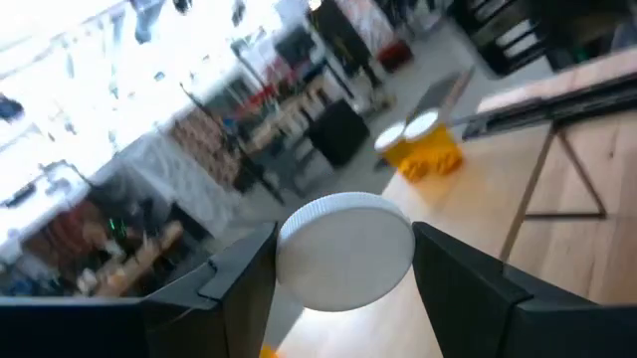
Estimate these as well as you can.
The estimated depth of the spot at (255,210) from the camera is 424cm.
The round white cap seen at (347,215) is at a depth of 9cm.
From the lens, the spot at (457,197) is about 34cm away.
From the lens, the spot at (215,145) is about 421cm away.
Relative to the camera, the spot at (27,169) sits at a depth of 338cm.
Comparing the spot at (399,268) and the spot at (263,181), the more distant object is the spot at (263,181).
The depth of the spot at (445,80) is 331cm.
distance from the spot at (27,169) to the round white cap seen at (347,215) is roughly 453cm
